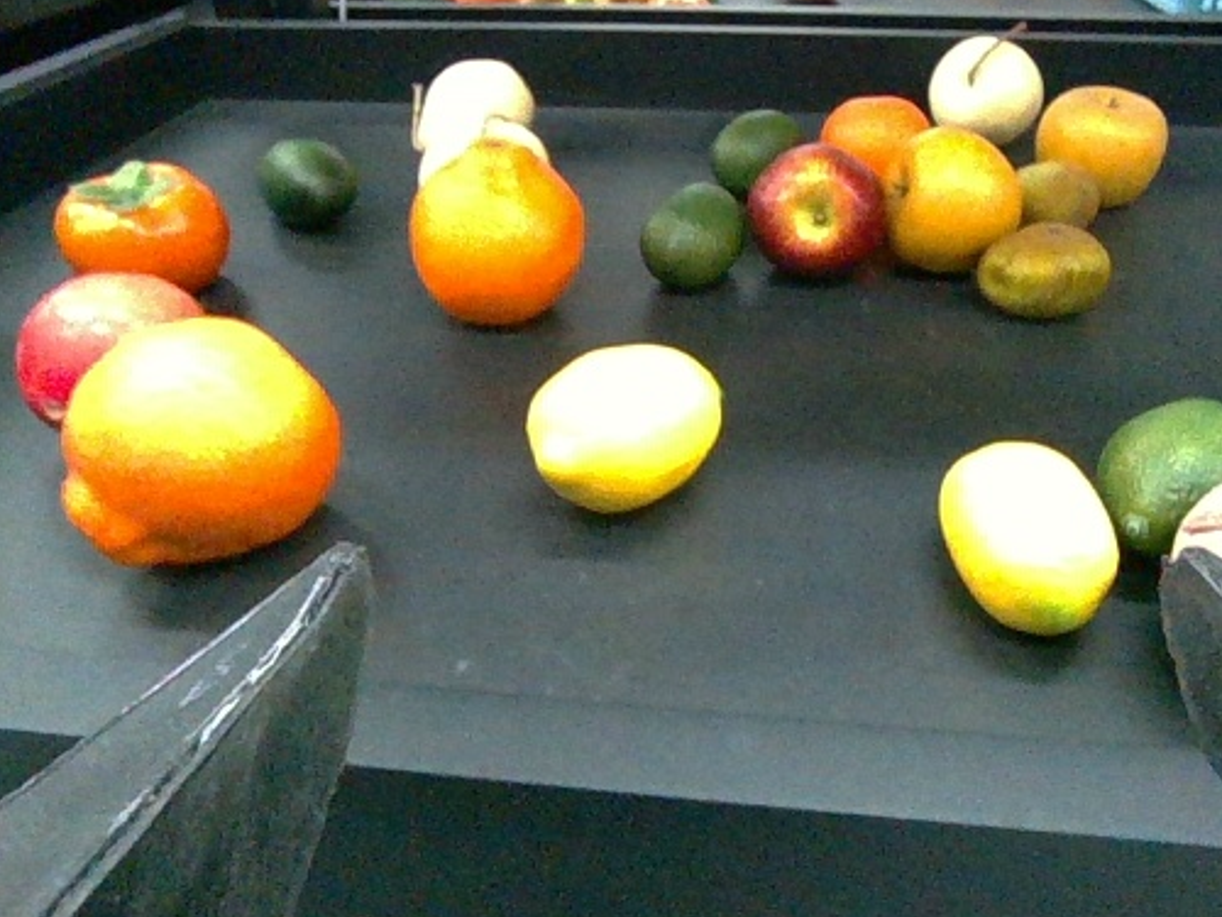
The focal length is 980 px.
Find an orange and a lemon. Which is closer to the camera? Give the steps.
Orange: pixel (199, 436), depth ≈ 35.2 cm
Lemon: pixel (626, 419), depth ≈ 40.4 cm
Depths: 35.2 < 40.4
Answer: orange
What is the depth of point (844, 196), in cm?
59.3
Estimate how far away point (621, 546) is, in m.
0.40
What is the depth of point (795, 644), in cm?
35.7
